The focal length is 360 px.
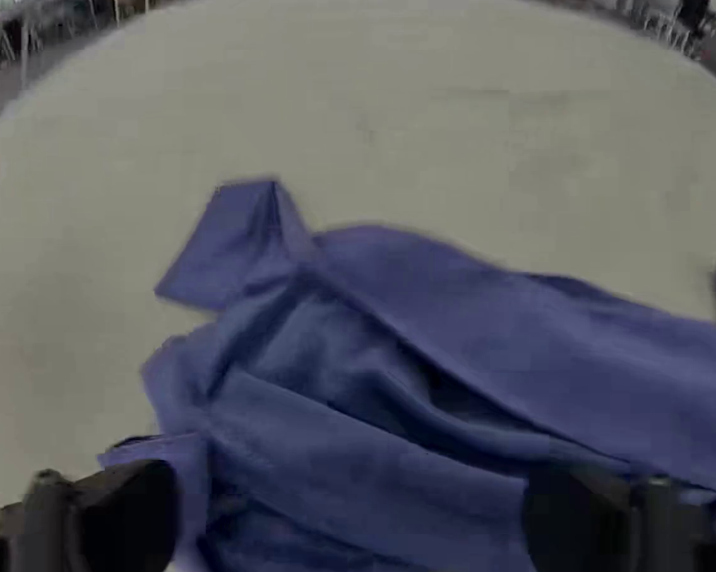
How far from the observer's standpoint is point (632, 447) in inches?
5.43

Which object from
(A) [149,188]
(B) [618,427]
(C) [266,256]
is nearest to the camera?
(B) [618,427]

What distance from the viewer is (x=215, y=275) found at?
0.639ft

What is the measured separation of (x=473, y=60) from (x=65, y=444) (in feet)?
1.77

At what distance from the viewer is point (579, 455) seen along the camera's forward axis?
0.14 metres

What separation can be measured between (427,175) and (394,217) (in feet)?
0.17

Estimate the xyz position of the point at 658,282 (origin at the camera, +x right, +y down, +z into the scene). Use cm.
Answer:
(20.3, -0.3, 18.8)

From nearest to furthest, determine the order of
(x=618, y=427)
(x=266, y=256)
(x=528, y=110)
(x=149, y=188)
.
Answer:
(x=618, y=427)
(x=266, y=256)
(x=149, y=188)
(x=528, y=110)

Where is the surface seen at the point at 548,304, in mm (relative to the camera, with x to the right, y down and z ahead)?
(98, 9, 169)

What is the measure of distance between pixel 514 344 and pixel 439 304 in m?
0.04

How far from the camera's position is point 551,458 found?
0.457ft

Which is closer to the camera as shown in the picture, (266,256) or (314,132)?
(266,256)

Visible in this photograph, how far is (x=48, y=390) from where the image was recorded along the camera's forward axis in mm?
151

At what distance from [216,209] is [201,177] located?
0.05m

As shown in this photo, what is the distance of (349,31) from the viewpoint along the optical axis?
0.46 m

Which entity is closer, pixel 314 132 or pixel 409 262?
pixel 409 262

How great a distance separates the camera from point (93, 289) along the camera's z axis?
191 millimetres

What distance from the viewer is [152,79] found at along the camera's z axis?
0.40 m

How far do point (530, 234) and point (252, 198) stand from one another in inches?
7.13

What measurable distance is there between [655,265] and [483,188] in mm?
138

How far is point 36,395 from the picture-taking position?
148mm

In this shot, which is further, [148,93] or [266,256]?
[148,93]

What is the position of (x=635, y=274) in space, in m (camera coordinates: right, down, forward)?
(0.183, -0.009, 0.192)
